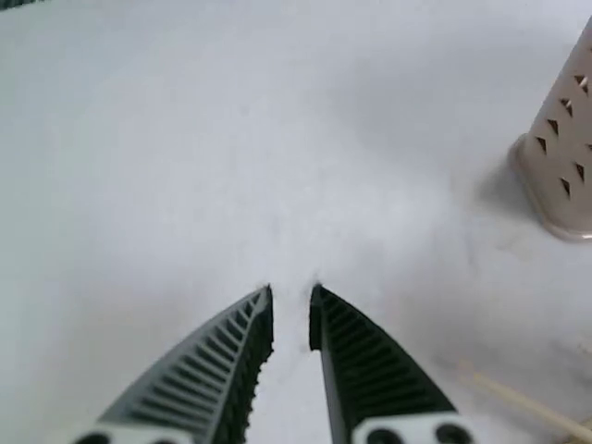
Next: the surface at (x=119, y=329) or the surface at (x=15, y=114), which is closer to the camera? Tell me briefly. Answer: The surface at (x=119, y=329), I think.
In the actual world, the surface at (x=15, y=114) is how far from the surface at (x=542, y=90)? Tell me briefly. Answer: Just about 40.1 cm.
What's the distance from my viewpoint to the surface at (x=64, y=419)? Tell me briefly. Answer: I'd estimate 24.4 cm.
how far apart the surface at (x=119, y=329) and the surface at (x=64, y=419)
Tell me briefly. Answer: Straight line: 5.7 cm.
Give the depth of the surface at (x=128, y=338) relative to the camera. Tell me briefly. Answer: Maybe 25.7 cm.
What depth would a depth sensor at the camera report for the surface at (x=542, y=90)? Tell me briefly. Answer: About 27.2 cm from the camera.
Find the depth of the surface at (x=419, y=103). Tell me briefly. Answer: 28.5 cm or so.
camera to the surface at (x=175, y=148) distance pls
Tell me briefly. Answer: Looks like 30.7 cm.
